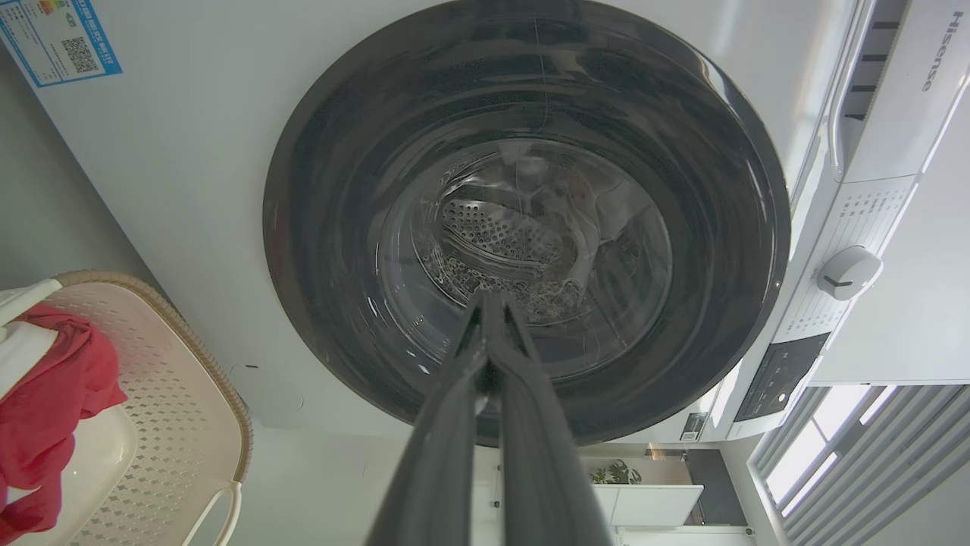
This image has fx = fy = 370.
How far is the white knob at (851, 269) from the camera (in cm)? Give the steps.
Physical size ~ 5.2 cm
Edges: (828, 293), (869, 252)
Size in the image = sqrt((869 - 828)**2 + (293 - 252)**2) = 58 px
Distance = focal length * physical size / size in the image = 370 * 5.2 / 58 = 33.2 cm
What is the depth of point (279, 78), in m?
0.29
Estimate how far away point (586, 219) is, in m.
0.37
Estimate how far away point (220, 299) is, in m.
0.44
